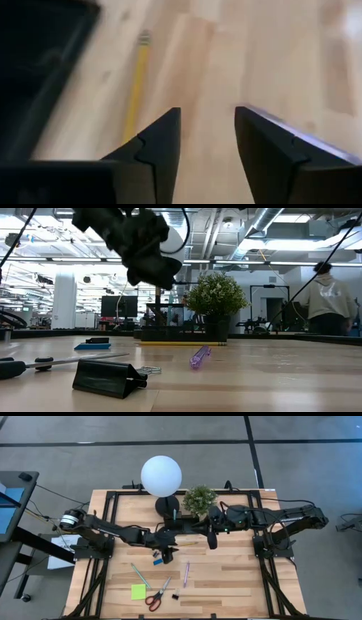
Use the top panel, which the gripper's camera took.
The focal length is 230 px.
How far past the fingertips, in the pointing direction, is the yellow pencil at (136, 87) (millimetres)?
The forward distance from the fingertips along the gripper's pointing direction to the yellow pencil at (136, 87) is 114 mm.
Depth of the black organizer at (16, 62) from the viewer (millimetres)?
Measured from the camera, the black organizer at (16, 62) is 210 mm away.
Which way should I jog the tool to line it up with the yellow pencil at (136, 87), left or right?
Relative to my fingers, the yellow pencil at (136, 87) is on my left.
